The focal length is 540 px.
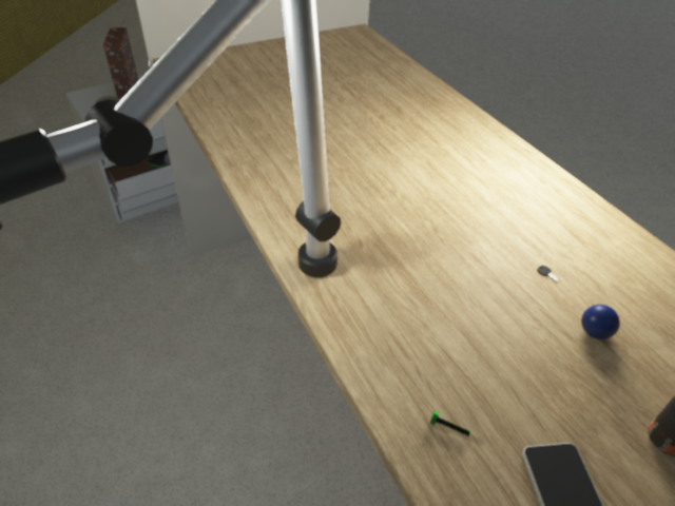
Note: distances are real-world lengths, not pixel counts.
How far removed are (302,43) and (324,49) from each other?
3.510 ft

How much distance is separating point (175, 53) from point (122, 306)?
1528 mm

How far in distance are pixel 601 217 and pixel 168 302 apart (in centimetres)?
145.0

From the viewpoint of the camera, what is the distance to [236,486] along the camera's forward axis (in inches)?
58.50

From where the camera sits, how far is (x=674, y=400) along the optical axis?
705mm

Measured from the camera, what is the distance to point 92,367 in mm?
1748

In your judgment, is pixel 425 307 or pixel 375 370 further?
pixel 425 307

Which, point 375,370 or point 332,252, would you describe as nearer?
point 375,370

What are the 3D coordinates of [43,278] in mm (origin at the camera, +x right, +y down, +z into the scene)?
(-1094, 96, 2022)

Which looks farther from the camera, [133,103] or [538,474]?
[538,474]

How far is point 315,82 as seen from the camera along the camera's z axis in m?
0.72

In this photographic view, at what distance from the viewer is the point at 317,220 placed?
87.9 cm

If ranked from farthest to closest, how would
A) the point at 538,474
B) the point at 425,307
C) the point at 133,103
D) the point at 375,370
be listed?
1. the point at 425,307
2. the point at 375,370
3. the point at 538,474
4. the point at 133,103

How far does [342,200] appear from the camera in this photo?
44.41 inches

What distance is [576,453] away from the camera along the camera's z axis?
731 mm

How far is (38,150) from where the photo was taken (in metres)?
0.55

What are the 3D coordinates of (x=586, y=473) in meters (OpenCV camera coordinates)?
(0.327, 0.289, 0.711)

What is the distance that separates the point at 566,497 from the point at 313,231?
51.6cm

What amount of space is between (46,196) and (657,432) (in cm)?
241.5

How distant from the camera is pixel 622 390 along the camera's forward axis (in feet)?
2.67

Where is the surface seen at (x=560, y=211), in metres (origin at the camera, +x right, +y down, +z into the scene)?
(0.462, -0.086, 1.125)

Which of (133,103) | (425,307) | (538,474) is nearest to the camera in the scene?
(133,103)

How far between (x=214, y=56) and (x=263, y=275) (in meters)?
1.50
